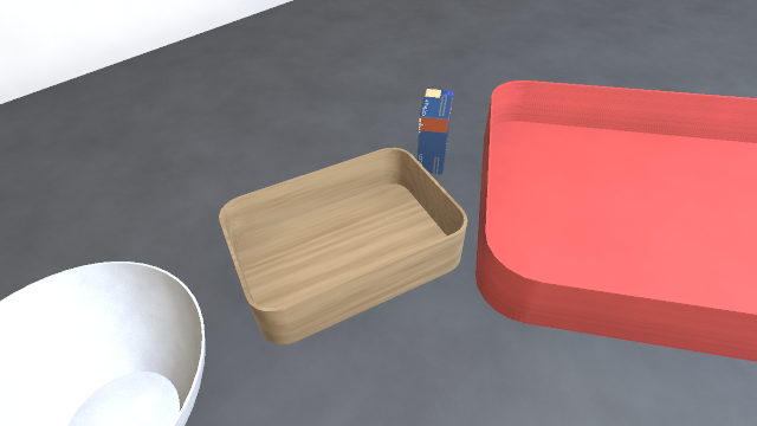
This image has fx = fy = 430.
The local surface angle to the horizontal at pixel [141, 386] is 0 degrees.
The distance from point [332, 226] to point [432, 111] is 125 millimetres.
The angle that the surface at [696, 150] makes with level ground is 0 degrees.
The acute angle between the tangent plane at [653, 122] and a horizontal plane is 90 degrees.
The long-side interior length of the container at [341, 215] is 151 millimetres.
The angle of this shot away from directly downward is 44 degrees.
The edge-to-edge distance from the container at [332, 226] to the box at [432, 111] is 23 millimetres.
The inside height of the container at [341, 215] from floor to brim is 38 millimetres.
